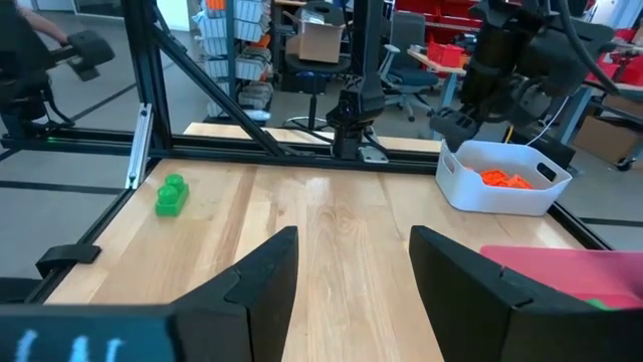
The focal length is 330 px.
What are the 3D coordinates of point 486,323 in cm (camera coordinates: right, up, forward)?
(3.3, -2.8, 6.5)

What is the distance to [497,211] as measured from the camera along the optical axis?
541 millimetres

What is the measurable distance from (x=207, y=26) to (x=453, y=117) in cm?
234.2

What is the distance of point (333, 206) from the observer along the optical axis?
524mm

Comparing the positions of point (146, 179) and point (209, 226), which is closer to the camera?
point (209, 226)

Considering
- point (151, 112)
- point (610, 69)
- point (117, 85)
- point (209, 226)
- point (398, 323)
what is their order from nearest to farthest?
1. point (398, 323)
2. point (209, 226)
3. point (151, 112)
4. point (610, 69)
5. point (117, 85)

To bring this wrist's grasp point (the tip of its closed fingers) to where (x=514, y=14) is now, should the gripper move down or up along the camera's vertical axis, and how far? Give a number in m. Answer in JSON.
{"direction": "up", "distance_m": 0.212}

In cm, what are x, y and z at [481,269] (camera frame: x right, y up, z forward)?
(3.5, -1.9, 7.2)

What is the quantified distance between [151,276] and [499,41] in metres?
0.49

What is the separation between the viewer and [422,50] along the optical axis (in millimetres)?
2444

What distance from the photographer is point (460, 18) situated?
342.7cm

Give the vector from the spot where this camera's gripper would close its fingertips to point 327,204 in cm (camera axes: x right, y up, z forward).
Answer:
(-0.3, -1.6, 41.9)

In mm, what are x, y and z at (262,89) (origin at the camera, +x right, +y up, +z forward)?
(-526, 825, 2890)

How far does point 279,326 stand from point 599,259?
463mm

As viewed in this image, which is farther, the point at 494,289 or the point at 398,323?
the point at 398,323

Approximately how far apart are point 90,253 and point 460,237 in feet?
1.61

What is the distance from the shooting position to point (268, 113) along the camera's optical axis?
3033 mm

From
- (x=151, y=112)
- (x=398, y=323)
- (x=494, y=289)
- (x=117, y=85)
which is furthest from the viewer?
(x=117, y=85)

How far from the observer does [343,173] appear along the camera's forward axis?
2.039 feet

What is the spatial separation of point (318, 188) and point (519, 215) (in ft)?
1.13

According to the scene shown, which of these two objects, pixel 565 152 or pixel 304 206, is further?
pixel 565 152

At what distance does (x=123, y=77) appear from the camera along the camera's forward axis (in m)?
3.52

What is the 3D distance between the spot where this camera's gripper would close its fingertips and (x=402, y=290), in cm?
31.3

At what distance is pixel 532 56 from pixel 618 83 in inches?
99.68

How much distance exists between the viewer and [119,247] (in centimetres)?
40.5

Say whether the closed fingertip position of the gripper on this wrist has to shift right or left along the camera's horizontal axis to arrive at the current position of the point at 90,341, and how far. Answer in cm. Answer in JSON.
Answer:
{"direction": "left", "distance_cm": 3.7}

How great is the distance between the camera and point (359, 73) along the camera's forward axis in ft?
1.85
